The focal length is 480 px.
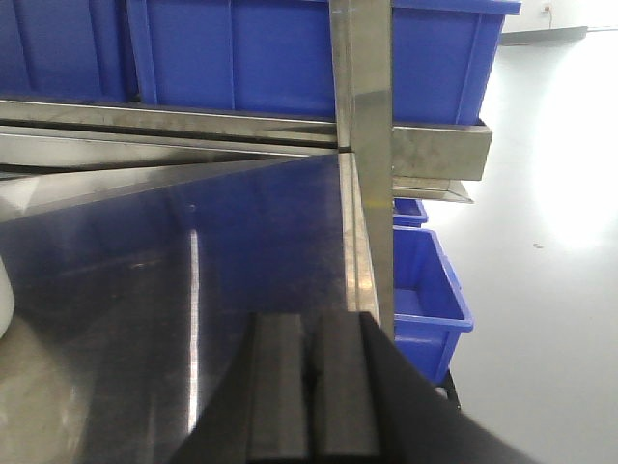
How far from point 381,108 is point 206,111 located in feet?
0.688

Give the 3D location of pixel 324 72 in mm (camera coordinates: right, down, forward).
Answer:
(20, -170, 572)

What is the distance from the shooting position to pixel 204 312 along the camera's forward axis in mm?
322

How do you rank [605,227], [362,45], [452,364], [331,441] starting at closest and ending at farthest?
1. [331,441]
2. [362,45]
3. [452,364]
4. [605,227]

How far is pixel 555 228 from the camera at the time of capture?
1640 millimetres

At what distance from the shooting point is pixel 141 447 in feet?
0.802

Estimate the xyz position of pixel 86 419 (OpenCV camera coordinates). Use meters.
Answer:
(-0.119, 0.109, 0.259)

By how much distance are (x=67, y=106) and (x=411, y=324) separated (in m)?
0.648

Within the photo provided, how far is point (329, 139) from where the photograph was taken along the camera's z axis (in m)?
0.562

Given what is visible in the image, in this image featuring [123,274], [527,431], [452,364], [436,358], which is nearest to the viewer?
[123,274]

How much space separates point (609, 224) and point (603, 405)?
78.7 cm

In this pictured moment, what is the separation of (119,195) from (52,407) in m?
0.246

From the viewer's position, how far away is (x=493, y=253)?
1.556 m

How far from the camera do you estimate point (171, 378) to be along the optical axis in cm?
28.1

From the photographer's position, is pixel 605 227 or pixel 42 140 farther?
pixel 605 227

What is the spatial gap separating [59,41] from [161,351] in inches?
20.20

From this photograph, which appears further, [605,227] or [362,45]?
[605,227]

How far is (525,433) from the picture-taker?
100.8cm

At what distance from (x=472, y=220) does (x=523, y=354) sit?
64.7 cm

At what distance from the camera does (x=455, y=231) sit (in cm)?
169.1

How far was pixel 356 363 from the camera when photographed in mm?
95

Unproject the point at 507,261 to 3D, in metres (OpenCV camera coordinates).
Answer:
(0.626, 0.145, 1.513)

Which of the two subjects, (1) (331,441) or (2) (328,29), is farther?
(2) (328,29)
